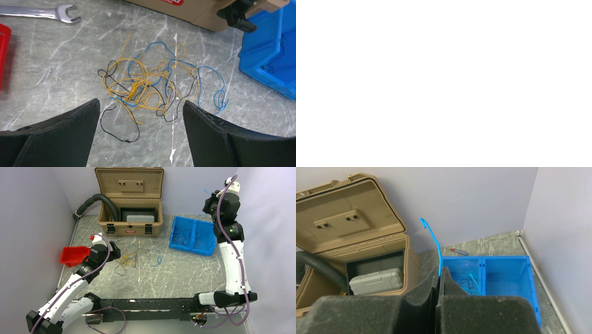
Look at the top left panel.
1. Measure the gap from the fingertips to the wrench at (38, 12). In mm, please. A rough figure will do. Number only.
298
